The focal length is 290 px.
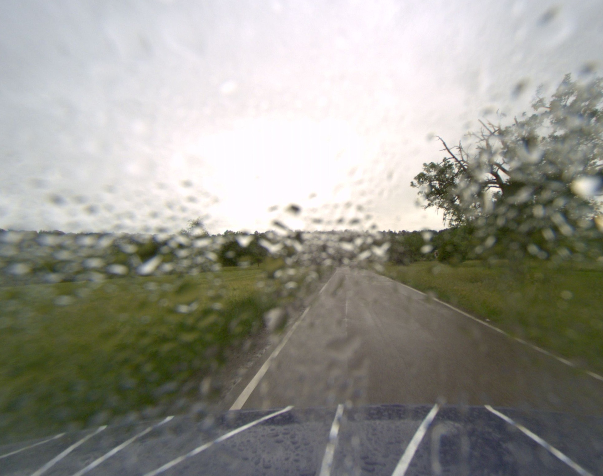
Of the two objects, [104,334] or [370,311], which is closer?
[104,334]

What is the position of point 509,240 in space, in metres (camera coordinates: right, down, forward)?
(9.98, 0.11, 12.35)

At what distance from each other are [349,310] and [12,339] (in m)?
7.51

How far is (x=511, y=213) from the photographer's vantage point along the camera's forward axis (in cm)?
1219

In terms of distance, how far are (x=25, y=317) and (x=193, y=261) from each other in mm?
46982

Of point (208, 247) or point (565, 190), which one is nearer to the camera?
point (565, 190)

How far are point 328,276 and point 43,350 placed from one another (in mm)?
24179

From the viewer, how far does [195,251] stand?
5192cm

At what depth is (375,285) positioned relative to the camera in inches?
584

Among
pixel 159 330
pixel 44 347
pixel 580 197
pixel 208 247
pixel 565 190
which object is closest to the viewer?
pixel 159 330

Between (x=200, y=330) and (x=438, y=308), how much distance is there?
6485 millimetres

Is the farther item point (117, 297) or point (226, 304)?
point (117, 297)

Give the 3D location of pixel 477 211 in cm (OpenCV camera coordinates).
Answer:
(1012, -151, 1520)

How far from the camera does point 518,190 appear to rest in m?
12.0

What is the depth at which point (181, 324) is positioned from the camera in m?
5.71

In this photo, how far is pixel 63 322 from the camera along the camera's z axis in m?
7.96

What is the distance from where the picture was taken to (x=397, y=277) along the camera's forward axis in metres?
19.7

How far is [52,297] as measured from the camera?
14384 millimetres

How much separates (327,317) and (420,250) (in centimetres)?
5170

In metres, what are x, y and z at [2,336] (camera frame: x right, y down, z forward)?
(-6.19, 2.14, 6.87)

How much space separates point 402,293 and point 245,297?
6.49 metres

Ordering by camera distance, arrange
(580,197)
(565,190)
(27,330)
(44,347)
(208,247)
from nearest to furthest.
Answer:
(44,347) < (27,330) < (580,197) < (565,190) < (208,247)

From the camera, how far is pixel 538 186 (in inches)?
438
